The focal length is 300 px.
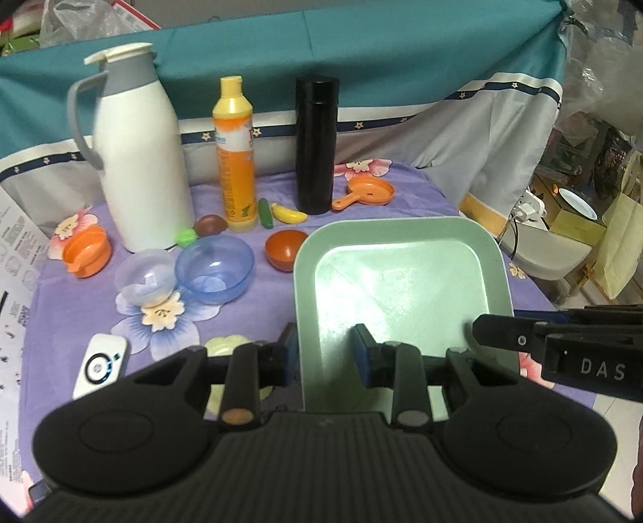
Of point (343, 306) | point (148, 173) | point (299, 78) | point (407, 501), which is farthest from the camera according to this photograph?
point (299, 78)

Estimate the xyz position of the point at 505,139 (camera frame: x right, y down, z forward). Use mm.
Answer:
(432, -282, 576)

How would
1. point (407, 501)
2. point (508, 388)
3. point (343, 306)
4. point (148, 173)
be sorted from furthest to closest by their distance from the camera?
1. point (148, 173)
2. point (343, 306)
3. point (508, 388)
4. point (407, 501)

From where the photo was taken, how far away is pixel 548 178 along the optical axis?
0.70m

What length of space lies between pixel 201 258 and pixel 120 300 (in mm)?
138

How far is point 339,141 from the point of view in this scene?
531mm

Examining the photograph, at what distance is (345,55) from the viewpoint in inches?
15.12

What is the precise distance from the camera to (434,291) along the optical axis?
175 millimetres

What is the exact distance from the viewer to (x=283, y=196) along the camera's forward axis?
0.55 metres

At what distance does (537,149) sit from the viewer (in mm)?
513

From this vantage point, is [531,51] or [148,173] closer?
[148,173]

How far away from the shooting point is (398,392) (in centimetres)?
7.2

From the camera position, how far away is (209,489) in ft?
0.12

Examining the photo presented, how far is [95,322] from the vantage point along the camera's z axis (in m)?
0.32

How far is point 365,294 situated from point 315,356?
0.05 m

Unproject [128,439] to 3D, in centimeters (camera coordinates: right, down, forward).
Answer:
(-4.2, 3.9, 4.4)

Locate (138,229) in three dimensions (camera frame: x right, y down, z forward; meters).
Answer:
(-0.282, -0.042, 0.390)

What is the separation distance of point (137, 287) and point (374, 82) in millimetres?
490

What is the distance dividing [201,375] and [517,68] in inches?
31.58

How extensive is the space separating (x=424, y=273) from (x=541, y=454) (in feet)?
0.47

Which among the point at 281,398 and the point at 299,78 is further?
the point at 299,78

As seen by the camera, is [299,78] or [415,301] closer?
[415,301]

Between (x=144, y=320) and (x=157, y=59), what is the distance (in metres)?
0.40
